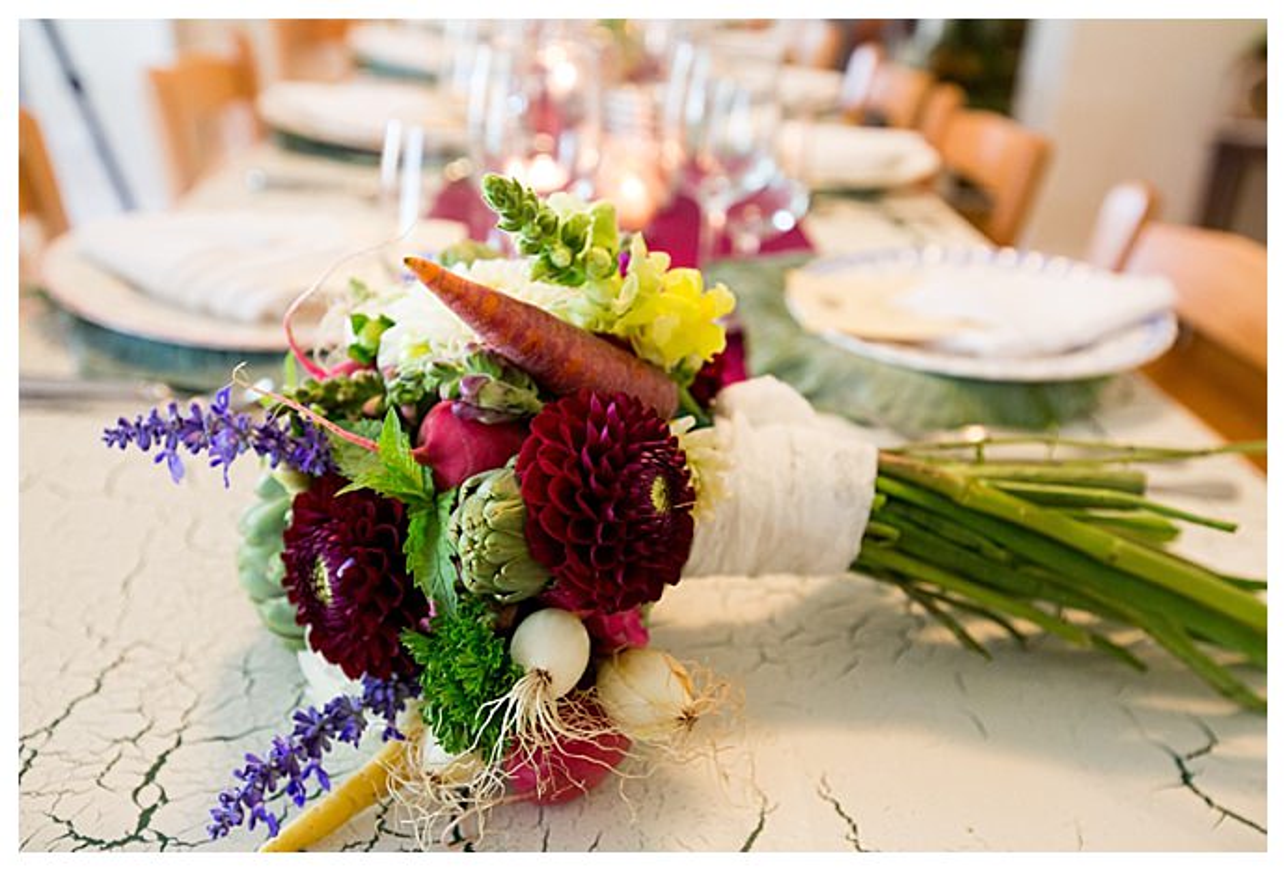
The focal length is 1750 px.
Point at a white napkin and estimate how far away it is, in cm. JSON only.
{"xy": [237, 256], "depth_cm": 102.7}
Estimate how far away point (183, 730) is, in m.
0.71
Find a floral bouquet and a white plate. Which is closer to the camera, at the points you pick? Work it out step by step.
Floral bouquet: at (608, 502), depth ≈ 63.9 cm
White plate: at (161, 314), depth ≈ 97.6 cm
Compare the depths: 63.9 < 97.6
Closer to the camera: floral bouquet
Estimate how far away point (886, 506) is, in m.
0.77
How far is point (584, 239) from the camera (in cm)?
67.0
